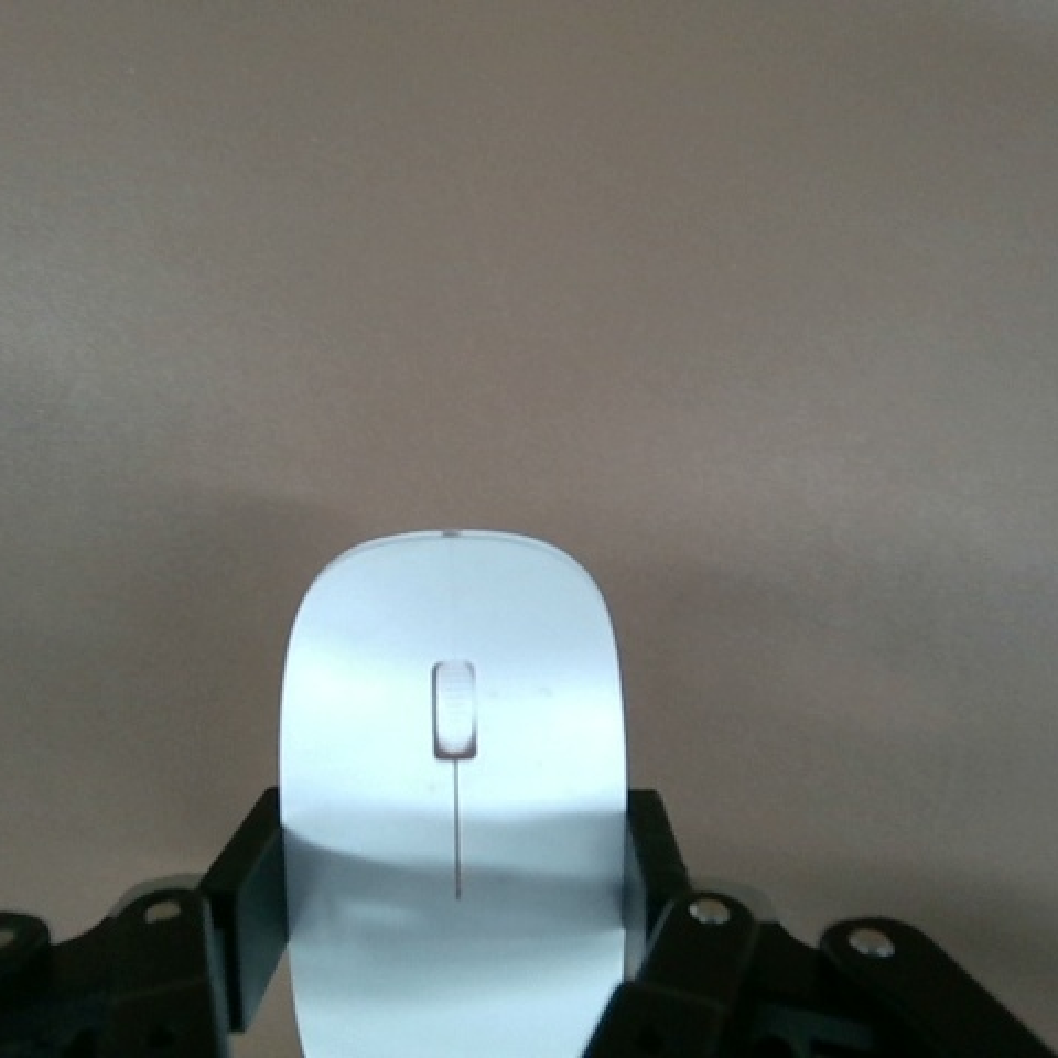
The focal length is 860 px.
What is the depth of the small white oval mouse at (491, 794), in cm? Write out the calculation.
Actual size: about 5.5 cm
Endpoints: (283, 794), (624, 794)
Apparent size = 624 - 283 = 341 px
Depth = focal length * actual size / apparent size = 860 * 5.5 / 341 = 13.9 cm
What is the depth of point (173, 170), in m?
0.248
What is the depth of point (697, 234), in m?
0.260
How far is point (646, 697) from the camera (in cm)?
27.0
